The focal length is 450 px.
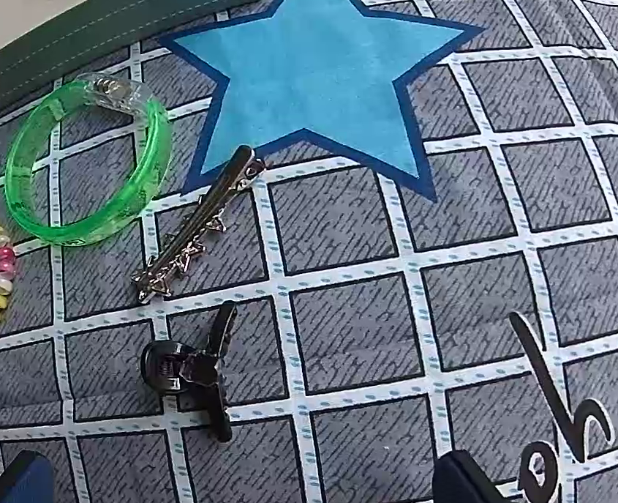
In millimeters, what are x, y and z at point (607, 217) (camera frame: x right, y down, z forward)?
(111, -17, 140)

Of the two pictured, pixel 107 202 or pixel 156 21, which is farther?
pixel 156 21

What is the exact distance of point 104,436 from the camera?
0.136 m

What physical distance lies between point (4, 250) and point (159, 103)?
8.7 centimetres

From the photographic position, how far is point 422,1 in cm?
17.4

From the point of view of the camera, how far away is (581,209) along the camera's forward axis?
0.465 ft

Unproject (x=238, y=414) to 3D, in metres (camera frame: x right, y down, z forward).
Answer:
(-0.022, 0.051, 0.134)

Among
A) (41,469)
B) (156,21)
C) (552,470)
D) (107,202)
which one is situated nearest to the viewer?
(41,469)

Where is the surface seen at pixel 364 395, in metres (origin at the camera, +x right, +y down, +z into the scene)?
(0.018, 0.043, 0.132)

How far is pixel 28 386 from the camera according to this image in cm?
14.4

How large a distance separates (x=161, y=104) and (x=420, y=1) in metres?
0.121

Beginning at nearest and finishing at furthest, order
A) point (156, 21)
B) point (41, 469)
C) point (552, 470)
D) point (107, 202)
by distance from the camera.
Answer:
point (41, 469) → point (552, 470) → point (107, 202) → point (156, 21)

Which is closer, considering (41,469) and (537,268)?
(41,469)

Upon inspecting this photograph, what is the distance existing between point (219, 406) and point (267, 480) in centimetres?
3.0

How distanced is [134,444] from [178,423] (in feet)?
0.062

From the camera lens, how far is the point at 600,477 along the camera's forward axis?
0.381 feet

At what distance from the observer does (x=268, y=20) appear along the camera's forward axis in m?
0.178

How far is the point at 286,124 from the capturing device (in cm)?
16.2

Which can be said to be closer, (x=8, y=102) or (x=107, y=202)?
(x=107, y=202)

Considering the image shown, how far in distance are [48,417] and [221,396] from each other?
76 millimetres

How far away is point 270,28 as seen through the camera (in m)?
0.177

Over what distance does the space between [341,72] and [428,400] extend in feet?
0.401

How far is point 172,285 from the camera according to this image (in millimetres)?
150
